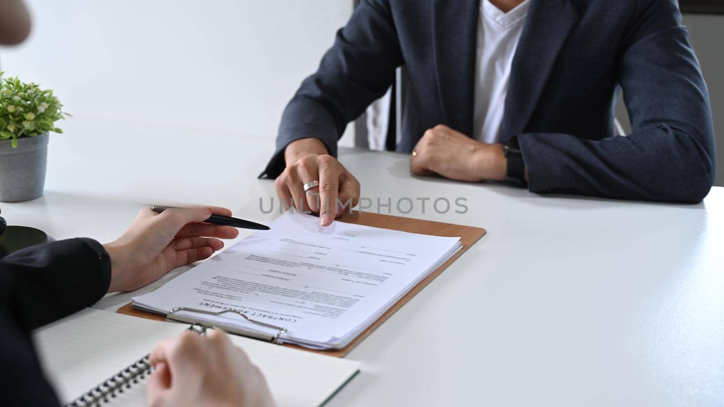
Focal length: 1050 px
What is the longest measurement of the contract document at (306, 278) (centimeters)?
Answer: close to 31.8 centimeters
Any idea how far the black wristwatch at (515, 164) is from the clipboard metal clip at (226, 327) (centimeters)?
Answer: My estimate is 54.1 centimeters.
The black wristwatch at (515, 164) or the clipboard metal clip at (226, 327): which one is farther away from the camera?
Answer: The black wristwatch.
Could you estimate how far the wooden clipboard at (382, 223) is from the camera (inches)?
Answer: It's roughly 47.3 inches from the lens.
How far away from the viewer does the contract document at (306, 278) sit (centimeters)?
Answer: I'd estimate 101.4 centimeters.
